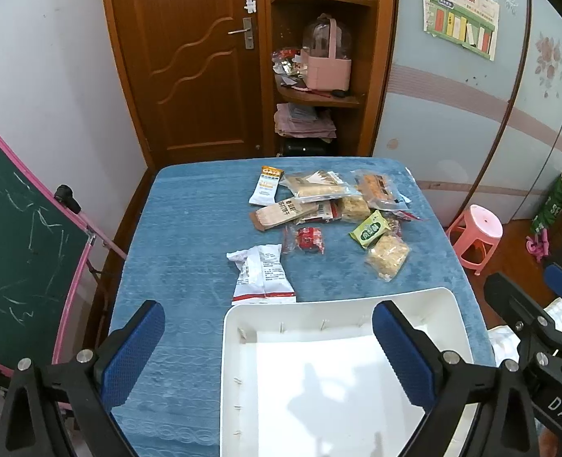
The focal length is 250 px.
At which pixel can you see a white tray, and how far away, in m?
(229, 364), 0.259 m

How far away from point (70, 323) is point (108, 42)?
4.837ft

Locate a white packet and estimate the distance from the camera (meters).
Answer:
(262, 274), 0.361 meters

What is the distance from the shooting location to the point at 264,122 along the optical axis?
4.776ft

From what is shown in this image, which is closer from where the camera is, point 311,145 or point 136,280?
point 136,280

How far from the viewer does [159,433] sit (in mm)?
230

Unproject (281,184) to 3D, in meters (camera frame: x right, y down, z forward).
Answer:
(0.001, -0.096, 0.553)

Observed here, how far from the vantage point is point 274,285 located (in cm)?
35.7

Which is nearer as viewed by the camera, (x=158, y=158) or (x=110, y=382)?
(x=110, y=382)

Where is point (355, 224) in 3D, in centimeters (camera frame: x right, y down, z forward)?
(14.9, -0.8, 48.7)

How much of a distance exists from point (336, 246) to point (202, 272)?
24.3cm

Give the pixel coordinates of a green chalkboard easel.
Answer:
[2, 233]

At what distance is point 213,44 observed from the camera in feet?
3.500

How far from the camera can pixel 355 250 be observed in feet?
1.467

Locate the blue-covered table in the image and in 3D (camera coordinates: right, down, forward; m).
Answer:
(186, 265), at (-0.165, 0.066, 0.419)

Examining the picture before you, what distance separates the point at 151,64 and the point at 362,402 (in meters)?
1.680

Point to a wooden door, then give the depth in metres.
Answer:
[190,57], 1.105 metres

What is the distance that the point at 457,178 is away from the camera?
1.076 metres

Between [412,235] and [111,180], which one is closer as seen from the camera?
[412,235]

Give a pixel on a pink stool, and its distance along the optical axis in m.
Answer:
[475,237], 1.019 m

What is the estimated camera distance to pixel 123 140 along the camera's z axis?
1241 millimetres

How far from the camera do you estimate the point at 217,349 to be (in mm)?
326

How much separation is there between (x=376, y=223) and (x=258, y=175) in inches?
11.46
